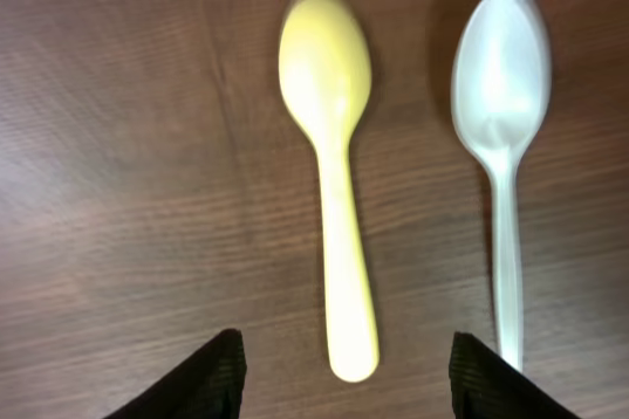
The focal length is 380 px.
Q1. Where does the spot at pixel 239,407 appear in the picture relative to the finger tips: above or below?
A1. Below.

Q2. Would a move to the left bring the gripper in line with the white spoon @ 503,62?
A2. no

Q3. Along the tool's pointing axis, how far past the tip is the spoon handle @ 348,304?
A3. Approx. 5.7cm.

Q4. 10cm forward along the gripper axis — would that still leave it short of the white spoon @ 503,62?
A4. no

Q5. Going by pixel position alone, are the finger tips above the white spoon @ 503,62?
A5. No.

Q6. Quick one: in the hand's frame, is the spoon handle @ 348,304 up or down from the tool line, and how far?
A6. 3.2cm down.

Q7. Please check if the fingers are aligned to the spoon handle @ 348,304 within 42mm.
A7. yes

